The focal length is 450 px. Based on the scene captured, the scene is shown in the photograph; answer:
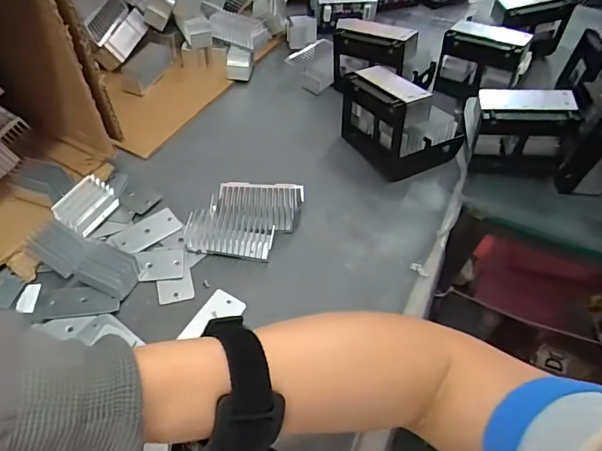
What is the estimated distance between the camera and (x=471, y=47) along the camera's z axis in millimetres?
670

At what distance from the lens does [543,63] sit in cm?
74.8

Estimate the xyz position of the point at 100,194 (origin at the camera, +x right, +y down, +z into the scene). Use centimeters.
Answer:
(-22.1, -3.4, 48.1)

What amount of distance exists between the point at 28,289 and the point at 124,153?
7.97 inches

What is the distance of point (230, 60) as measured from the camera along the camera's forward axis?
659 millimetres

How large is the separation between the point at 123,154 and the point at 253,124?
176 millimetres

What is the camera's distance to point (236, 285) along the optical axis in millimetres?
455

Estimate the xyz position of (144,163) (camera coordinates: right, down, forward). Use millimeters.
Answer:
(-196, -78, 550)

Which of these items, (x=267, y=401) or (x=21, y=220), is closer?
(x=267, y=401)

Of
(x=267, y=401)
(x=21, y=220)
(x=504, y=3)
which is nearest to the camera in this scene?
(x=267, y=401)

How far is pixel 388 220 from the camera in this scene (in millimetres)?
515

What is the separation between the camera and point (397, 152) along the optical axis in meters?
0.531

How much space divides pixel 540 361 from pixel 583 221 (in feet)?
1.404

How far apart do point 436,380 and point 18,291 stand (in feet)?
1.295

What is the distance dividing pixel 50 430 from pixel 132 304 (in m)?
0.284

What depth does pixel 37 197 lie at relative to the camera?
0.482 metres

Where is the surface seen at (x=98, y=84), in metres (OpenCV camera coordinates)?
(-0.213, -0.148, 0.458)

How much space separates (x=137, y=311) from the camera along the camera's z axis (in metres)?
0.425

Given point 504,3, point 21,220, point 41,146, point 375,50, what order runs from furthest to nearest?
1. point 504,3
2. point 375,50
3. point 41,146
4. point 21,220

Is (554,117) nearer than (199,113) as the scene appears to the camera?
Yes

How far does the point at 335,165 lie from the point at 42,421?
18.21 inches

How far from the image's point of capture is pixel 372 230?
1.662ft

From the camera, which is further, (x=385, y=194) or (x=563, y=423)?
(x=385, y=194)
